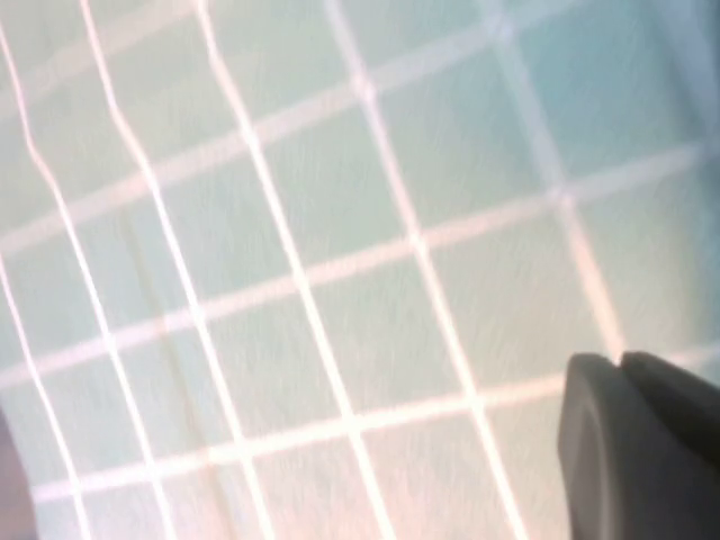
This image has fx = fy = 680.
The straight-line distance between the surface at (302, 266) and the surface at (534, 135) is 84mm.
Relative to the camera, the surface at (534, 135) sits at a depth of 197mm.
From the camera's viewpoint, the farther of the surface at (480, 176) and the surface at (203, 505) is the surface at (203, 505).
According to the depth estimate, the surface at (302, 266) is 226mm from the camera.
